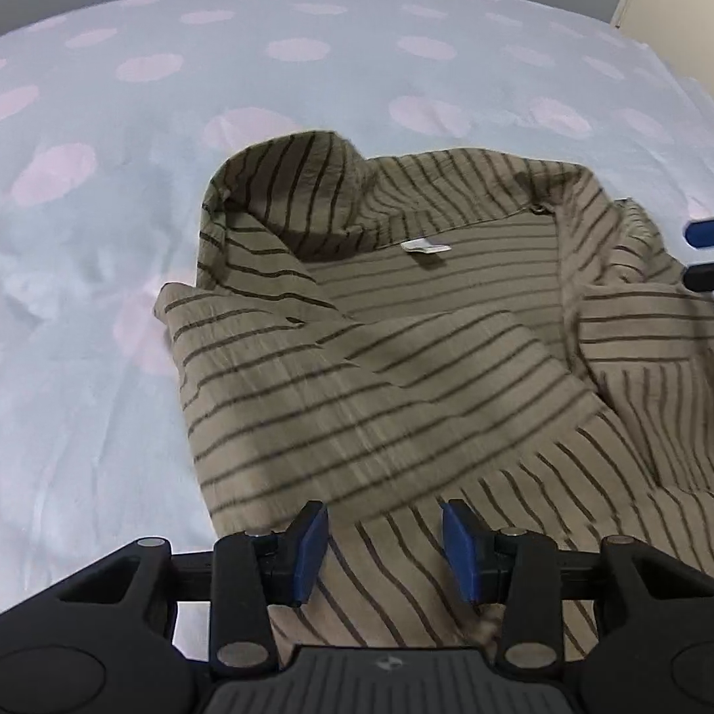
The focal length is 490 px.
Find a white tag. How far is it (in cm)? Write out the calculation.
Pixel: (416, 245)
Opposite edges: (400, 244), (450, 248)
Span in the image = sqrt((450 - 400)**2 + (248 - 244)**2) = 50 px
Physical span ~ 2.5 cm
Depth = focal length * physical span / span in the image = 490 * 2.5 / 50 = 24.5 cm
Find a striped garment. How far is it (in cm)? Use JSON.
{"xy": [536, 370], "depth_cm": 20.2}
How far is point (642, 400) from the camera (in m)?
0.217
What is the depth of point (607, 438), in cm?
19.2
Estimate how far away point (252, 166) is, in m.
0.191
